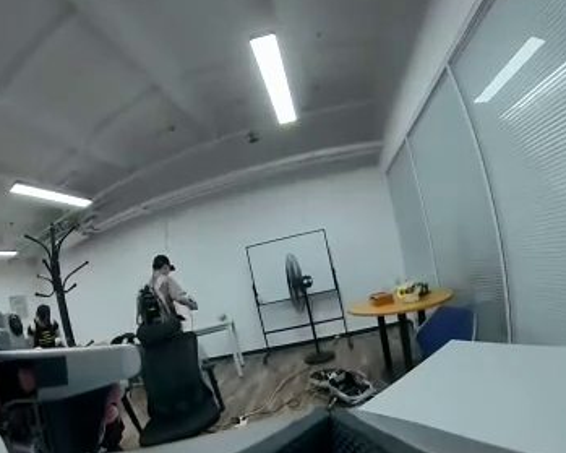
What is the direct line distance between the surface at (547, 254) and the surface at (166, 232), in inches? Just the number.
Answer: 209.0
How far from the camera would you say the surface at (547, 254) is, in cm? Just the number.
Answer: 80.5
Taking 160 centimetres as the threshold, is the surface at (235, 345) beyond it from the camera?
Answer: Yes
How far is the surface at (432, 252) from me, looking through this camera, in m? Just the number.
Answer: 2.365
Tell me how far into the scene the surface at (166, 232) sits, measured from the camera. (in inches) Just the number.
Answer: 187.3
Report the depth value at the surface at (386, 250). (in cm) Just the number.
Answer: 367.7
